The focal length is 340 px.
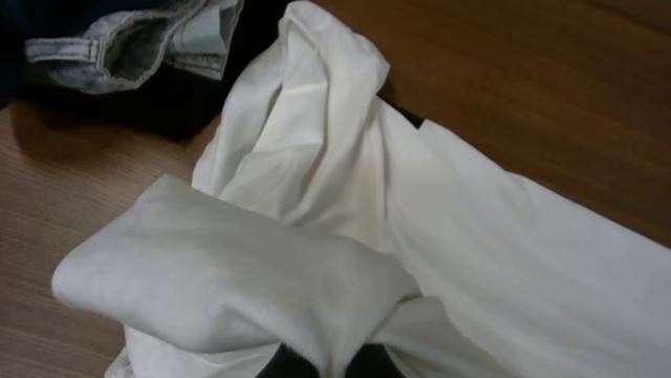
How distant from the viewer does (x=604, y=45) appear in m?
0.35

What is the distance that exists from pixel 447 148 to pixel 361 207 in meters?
0.09

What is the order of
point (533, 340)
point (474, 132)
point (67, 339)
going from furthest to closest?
point (474, 132) → point (533, 340) → point (67, 339)

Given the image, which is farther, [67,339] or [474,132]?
[474,132]

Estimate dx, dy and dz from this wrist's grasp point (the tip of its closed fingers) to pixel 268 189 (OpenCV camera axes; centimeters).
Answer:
(-4.3, -3.4, 12.9)

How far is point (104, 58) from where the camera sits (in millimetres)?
192

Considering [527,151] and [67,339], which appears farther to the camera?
[527,151]

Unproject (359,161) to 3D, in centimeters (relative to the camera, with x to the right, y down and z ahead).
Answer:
(1.7, -2.2, 26.1)

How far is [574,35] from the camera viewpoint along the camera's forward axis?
35.3 cm

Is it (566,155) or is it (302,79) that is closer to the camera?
(302,79)

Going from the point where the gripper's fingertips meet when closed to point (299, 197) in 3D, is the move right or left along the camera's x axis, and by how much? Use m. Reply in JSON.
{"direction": "left", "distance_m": 0.025}

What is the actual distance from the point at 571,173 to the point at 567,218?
52 mm

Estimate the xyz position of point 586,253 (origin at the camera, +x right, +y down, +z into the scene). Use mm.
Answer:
(201, 50, 270)

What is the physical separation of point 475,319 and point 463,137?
0.15 metres

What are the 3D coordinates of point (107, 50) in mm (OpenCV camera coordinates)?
(-131, -80, 192)

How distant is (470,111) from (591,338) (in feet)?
0.67

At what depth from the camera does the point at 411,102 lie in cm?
30.1

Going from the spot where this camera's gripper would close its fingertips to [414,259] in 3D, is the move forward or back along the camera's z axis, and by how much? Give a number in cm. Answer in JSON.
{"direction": "forward", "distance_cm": 16.0}

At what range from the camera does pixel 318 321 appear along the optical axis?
0.254ft

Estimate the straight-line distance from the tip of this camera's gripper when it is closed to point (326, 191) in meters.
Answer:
0.15

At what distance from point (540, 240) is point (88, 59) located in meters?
0.33

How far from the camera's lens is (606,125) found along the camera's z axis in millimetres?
323

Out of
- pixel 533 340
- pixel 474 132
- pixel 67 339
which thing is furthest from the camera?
pixel 474 132

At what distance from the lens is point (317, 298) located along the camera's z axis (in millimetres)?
91

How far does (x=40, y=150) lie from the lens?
0.807 ft

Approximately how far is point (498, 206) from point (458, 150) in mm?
54

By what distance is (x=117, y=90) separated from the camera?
0.23 m
